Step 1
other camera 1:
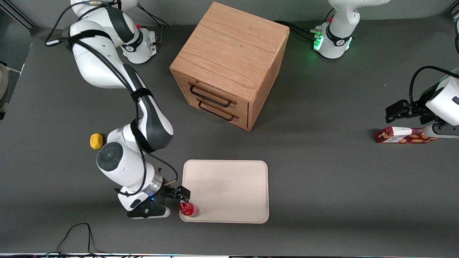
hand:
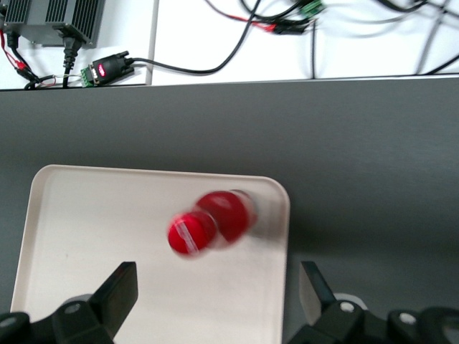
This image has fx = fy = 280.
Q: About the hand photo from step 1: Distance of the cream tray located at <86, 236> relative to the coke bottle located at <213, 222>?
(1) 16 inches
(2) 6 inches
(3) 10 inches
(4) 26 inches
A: (3)
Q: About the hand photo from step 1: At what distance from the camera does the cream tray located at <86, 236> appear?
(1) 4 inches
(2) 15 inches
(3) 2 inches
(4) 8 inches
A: (2)
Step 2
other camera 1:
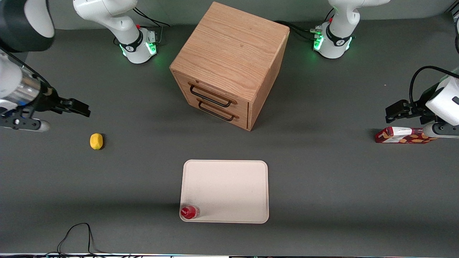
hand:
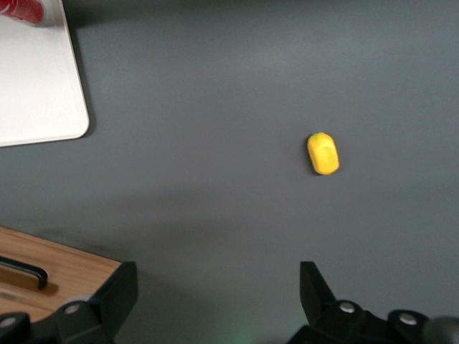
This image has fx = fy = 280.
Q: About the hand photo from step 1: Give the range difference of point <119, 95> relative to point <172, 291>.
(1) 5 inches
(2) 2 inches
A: (2)
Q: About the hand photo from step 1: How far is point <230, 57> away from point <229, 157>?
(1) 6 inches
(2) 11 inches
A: (1)
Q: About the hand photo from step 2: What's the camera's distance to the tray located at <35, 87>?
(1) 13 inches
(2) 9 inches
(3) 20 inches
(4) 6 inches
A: (3)
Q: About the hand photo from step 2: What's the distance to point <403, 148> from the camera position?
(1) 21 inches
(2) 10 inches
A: (1)
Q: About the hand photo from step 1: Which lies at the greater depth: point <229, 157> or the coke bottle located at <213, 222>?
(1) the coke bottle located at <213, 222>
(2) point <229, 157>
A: (2)
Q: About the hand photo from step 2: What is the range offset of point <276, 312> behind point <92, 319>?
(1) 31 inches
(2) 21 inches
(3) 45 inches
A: (2)
